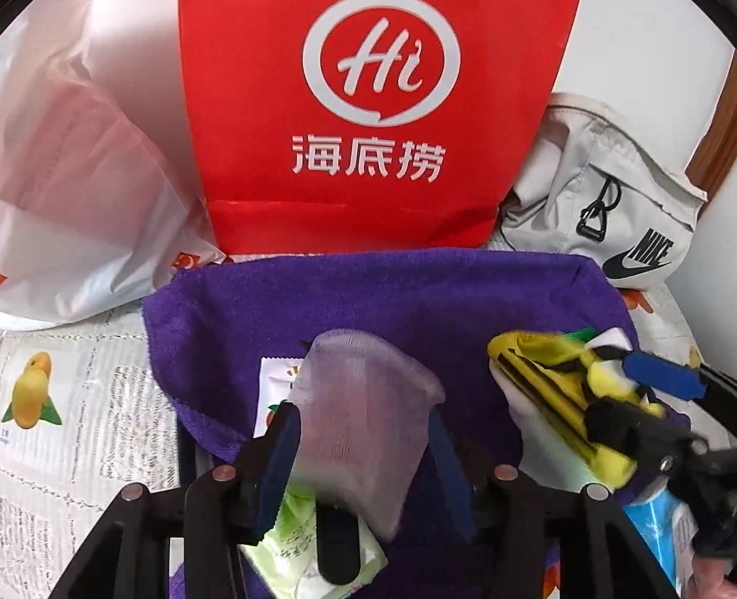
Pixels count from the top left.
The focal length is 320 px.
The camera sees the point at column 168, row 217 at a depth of 7.7 inches.
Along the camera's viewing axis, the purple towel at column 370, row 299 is 8.6 inches out.
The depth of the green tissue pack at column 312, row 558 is 4.0 inches.
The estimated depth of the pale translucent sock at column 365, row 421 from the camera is 6.1 inches.
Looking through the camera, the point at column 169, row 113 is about 6.8 inches away.
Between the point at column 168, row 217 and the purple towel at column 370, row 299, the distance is 6.3 inches.
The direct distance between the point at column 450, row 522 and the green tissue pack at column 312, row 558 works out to 3.2 inches.
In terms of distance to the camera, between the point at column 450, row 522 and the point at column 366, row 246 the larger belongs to the point at column 366, row 246.
